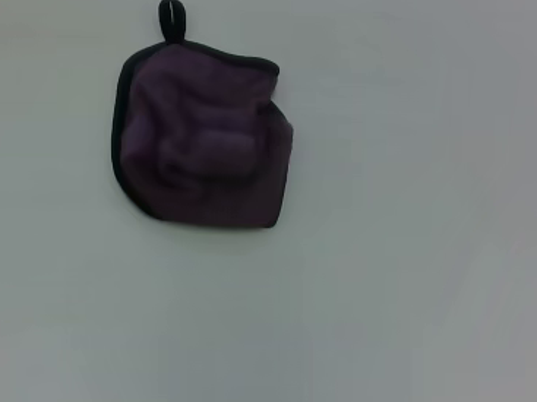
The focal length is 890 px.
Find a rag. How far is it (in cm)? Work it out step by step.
Pixel: (202, 152)
Opposite edges: (116, 103), (291, 126)
Size in pixels = √((291 − 116)² + (126 − 103)²) = 177 px
Physical size ≈ 11.7 cm
Distance = focal length × physical size ÷ size in pixels = 890 × 11.7 ÷ 177 = 58.8 cm
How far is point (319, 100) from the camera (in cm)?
61.6
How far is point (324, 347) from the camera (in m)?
0.518
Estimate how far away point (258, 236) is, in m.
0.556
